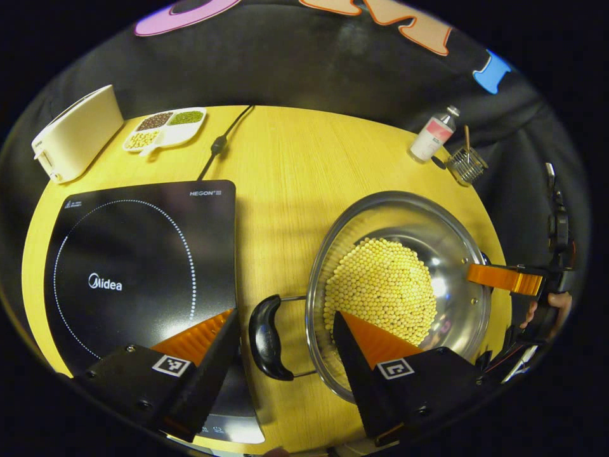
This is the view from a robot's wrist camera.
Query: How far back from the lens is the small square black-and-white marker at (171, 365) in cm? Digits only.
Result: 5.3
Query: Camera-to-spot at (155, 102) range in cm? Digits only.
Result: 27.8
Query: From where this photo was taken, how far away is the spot at (240, 223) in cm? Digits only.
Result: 23.4
Query: What's the depth to the spot at (195, 250) in cm? Digits only.
Result: 16.0
Query: The spot at (342, 209) vs the spot at (426, 187): is the first one farther from the camera?
Result: nope
